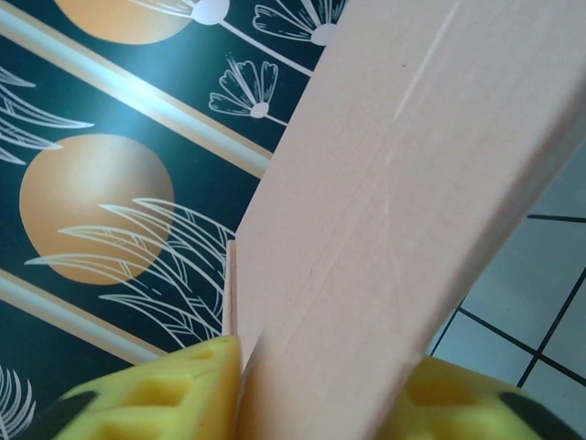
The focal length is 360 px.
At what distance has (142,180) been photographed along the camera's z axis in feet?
1.784

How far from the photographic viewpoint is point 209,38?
0.533m

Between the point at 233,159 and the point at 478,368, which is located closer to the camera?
the point at 478,368

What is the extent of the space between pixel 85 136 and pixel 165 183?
13.6cm

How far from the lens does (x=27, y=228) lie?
0.541 metres

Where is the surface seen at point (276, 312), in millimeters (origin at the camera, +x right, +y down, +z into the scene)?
(-4, 22, 89)

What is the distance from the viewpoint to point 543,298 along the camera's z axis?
0.255 meters

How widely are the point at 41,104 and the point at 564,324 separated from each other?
665 mm

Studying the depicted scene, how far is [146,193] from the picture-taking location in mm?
546

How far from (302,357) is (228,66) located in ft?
1.789

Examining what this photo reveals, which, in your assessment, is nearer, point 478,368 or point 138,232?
point 478,368

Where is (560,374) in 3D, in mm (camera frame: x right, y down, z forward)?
(163, 92, 216)

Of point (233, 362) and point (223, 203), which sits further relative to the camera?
point (223, 203)

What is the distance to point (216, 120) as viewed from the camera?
0.543 metres

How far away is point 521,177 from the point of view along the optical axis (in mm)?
43

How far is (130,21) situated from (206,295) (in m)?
0.422

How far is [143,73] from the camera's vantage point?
20.94 inches
